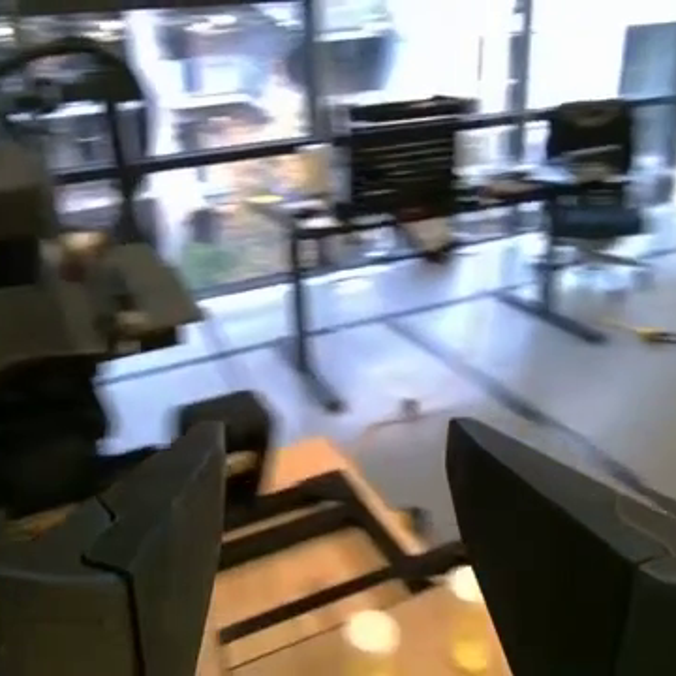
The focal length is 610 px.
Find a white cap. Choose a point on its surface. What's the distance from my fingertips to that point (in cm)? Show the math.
Where the fingertips would meet: pixel (347, 441), depth ~ 10.9 cm
White cap: pixel (370, 631), depth ~ 31.8 cm
Ahead = object depth - fingertip depth = 31.8 - 10.9 = 20.9 cm
Right of the fingertips ~ 3.3 cm
Down from the fingertips ~ 13.6 cm
Distance = sqrt(ahead**2 + right**2 + down**2) = sqrt(20.9**2 + 3.3**2 + 13.6**2) = 25.2 cm
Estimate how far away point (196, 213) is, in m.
3.764
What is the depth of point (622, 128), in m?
3.351
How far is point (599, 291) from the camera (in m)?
3.470
